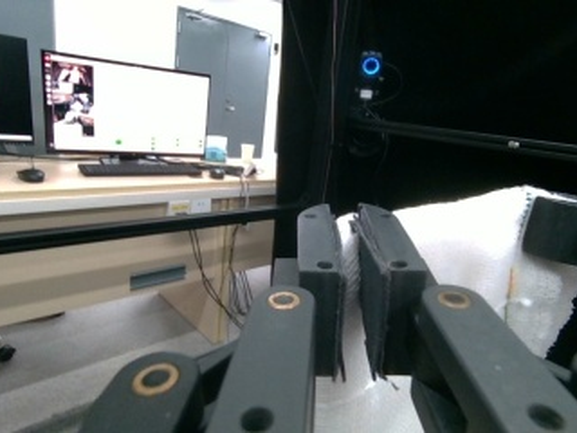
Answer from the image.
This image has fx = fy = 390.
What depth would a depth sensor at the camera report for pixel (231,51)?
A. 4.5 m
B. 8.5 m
A

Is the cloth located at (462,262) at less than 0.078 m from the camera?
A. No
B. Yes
A

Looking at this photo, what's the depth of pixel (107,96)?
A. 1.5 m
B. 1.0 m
A

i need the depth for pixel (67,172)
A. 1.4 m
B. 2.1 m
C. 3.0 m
A

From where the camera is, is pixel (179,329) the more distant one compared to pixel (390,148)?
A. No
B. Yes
B

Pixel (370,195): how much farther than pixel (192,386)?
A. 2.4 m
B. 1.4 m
B

